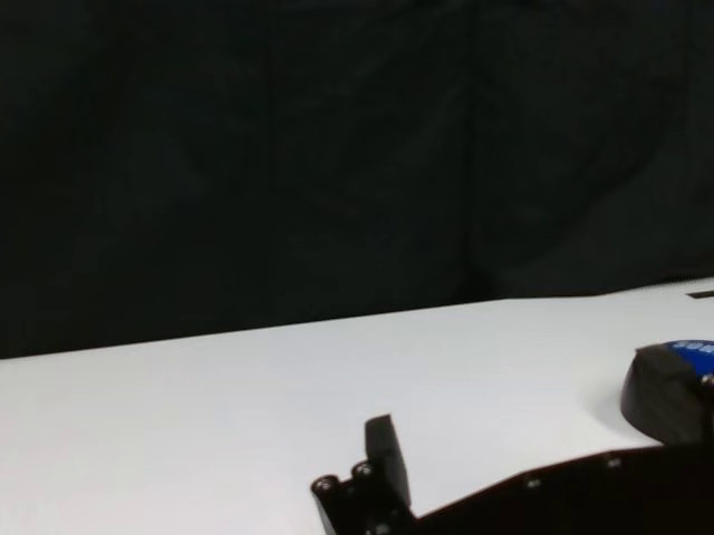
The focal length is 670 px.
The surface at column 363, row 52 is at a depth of 49.3 cm.
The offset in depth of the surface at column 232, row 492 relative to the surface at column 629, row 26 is -19.9 cm.
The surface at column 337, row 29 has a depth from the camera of 48.0 cm.
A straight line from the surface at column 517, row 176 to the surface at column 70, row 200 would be 34.9 cm long.
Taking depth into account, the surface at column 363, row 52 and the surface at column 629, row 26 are 21.5 cm apart.
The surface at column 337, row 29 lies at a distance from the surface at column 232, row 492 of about 32.3 cm.
